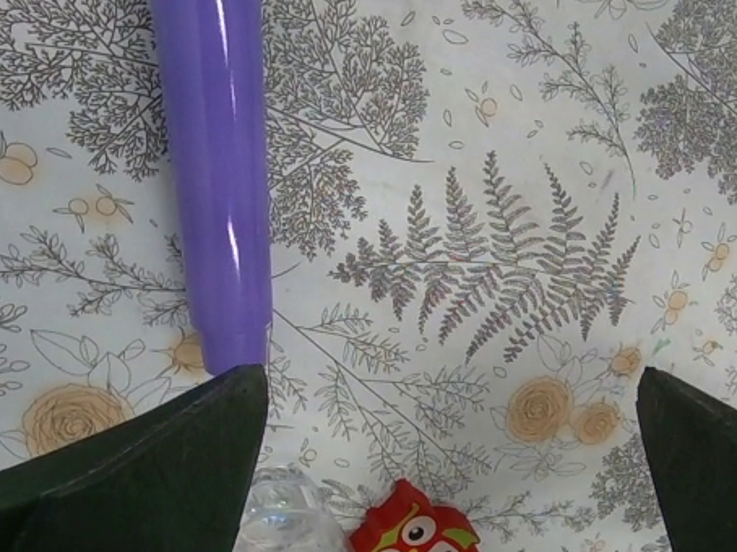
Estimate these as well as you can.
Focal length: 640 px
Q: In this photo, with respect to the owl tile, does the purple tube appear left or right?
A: left
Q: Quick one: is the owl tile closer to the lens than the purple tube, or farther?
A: farther
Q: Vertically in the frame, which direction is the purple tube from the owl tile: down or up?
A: up
